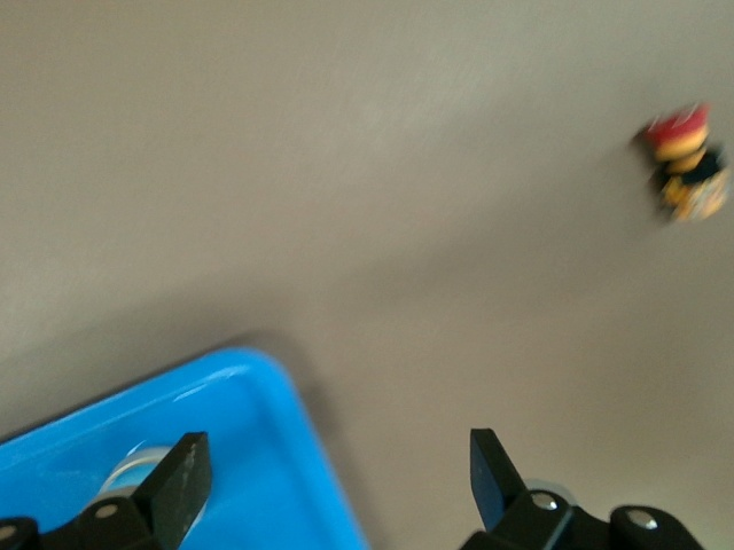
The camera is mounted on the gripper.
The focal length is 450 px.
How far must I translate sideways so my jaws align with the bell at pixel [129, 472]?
Left: 140 millimetres.

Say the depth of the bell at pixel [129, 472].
278 millimetres.

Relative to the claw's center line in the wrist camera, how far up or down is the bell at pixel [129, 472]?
Down: 77 millimetres.

